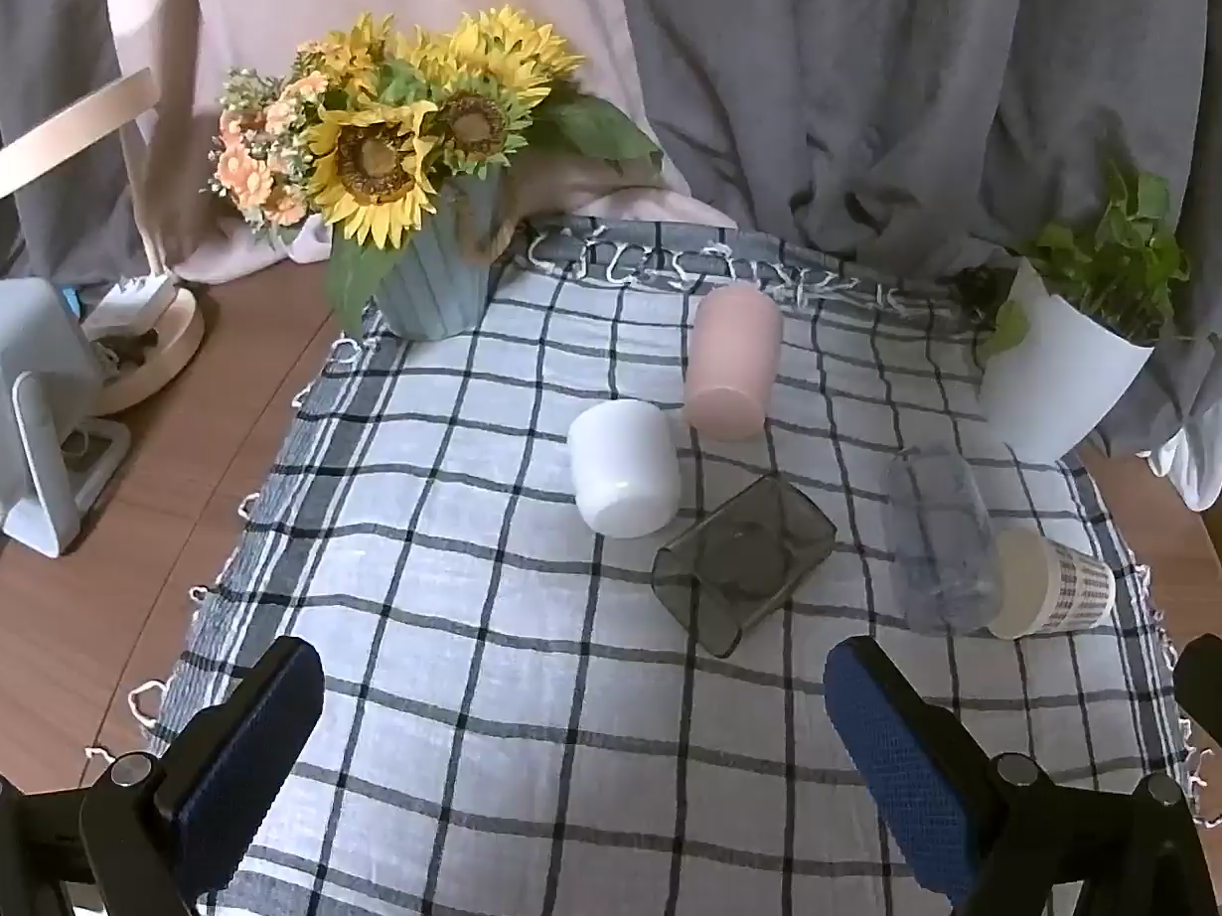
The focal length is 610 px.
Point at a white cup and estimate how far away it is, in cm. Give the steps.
Pixel: (626, 467)
Edge pixels: (615, 400), (635, 538)
Apparent span = √((635 - 615)² + (538 - 400)²) = 139 px
Physical span ≈ 8.3 cm
Distance from the camera = focal length × physical span / apparent span = 610 × 8.3 / 139 = 36.4 cm
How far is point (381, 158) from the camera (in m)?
0.320
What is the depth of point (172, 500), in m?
0.402
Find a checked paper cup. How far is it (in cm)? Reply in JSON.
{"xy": [1053, 582], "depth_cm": 28.0}
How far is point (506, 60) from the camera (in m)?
0.359
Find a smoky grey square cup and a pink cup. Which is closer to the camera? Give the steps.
Smoky grey square cup: pixel (741, 561), depth ≈ 35.1 cm
Pink cup: pixel (733, 362), depth ≈ 40.9 cm
Comparison: 35.1 < 40.9
Closer: smoky grey square cup
